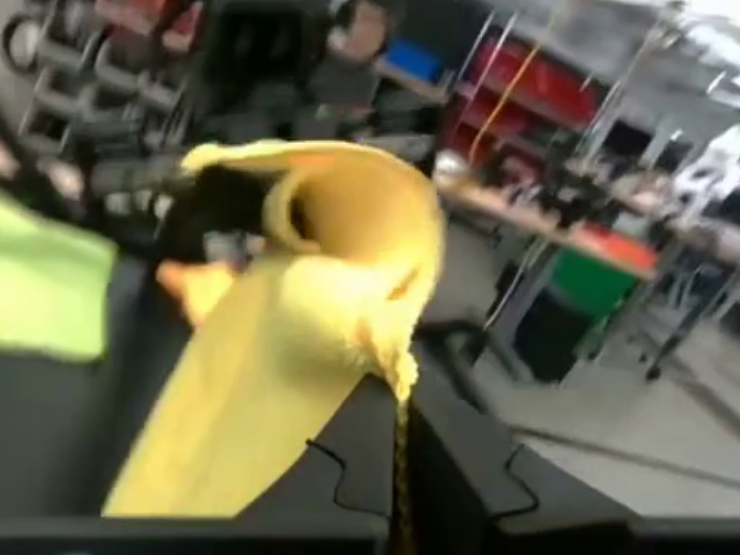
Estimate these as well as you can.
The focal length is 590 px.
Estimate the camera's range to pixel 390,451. 0.07 metres
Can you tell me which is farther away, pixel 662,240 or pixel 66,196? Pixel 662,240
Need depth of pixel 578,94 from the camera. 4.60 metres
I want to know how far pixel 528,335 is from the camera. 3.12 metres
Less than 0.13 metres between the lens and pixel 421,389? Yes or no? Yes
